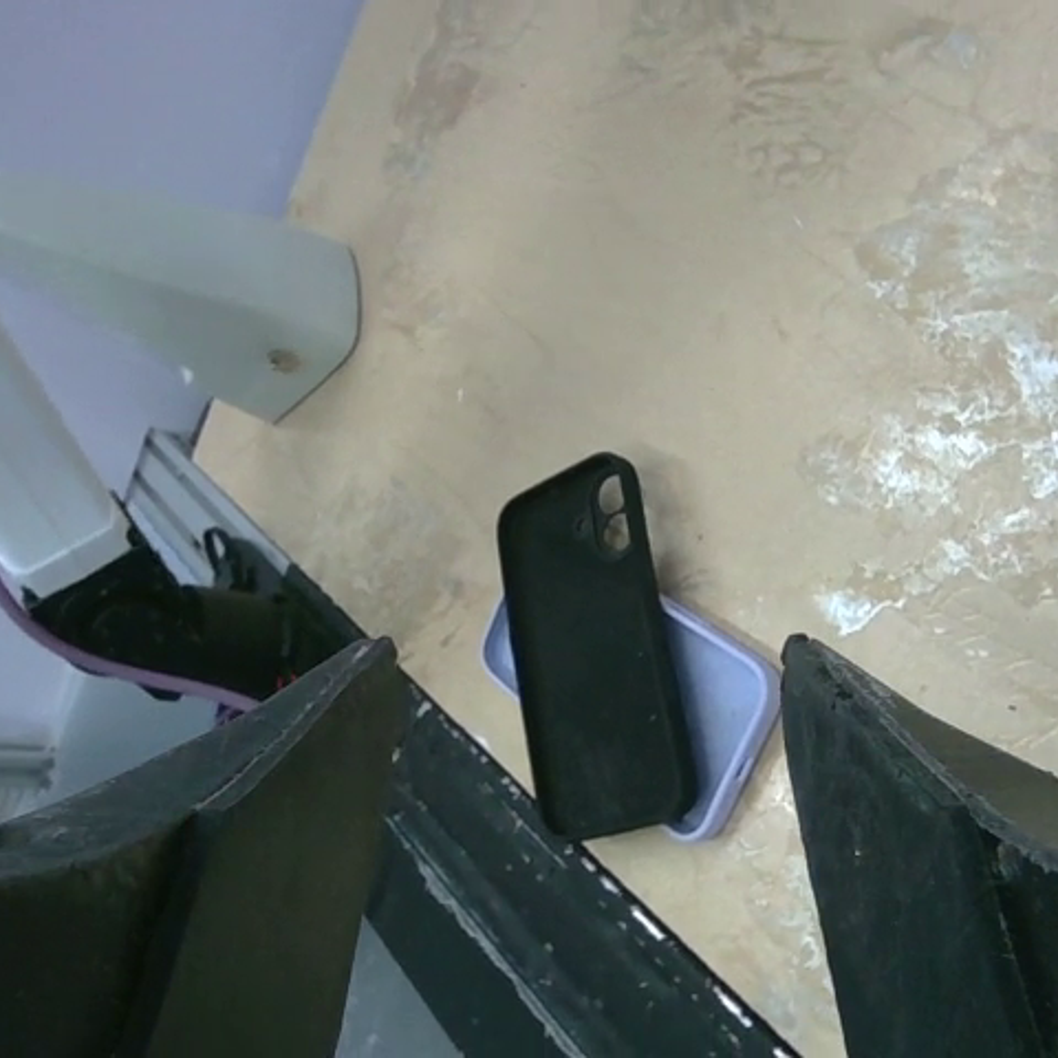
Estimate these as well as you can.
[request] Which is more close to camera, the pale lavender-blue phone case or the white stand @ column 219, row 285?
[reply] The pale lavender-blue phone case is nearer the lens.
[request] Please estimate the real-world length of the black phone, taking its longest visible dimension. A rough figure will do.
[reply] About 6 inches.
[request] Estimate how far from the lens the black phone is. A rough figure will do.
[reply] 16 inches or so.
